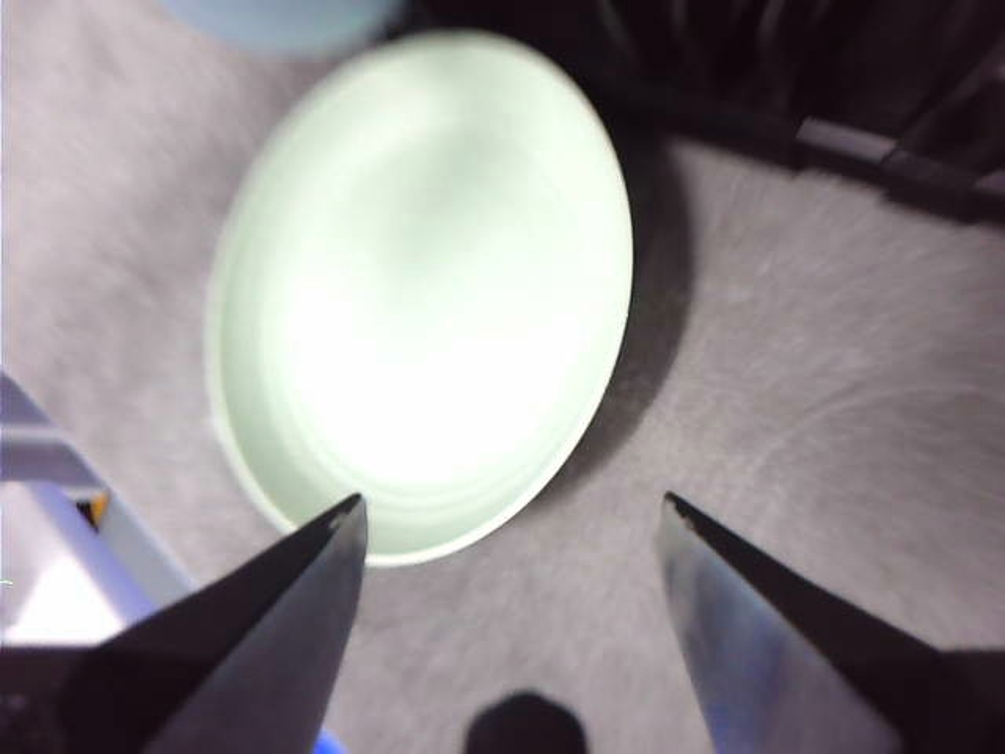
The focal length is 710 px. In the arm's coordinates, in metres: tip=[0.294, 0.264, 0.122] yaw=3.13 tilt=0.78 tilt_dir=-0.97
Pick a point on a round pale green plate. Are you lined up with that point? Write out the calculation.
Round pale green plate: at (424, 275)
Spot straight below the gripper: (679, 528)
Gap right in the picture ≈ -0.099 m
Gap up in the picture ≈ 0.102 m
Picture right, in the arm's axes = (cos(yaw), sin(yaw)) = (cos(3.13), sin(3.13)) = (-1.000, 0.012)
Picture up, in the arm's axes = (-sin(yaw), cos(yaw)) = (-0.012, -1.000)
Move = gap right × picture right + gap up × picture up = -0.099 × (-1.000, 0.012) + 0.102 × (-0.012, -1.000) = (0.098, -0.103) m
Goal = tip + move = (0.294, 0.264) + (0.098, -0.103) = (0.392, 0.161) m
Distance to move = √(0.098² + (-0.103)²) = 0.142 m
Lined up (within 0.02 m)? 0.142 ≥ 0.02, so no
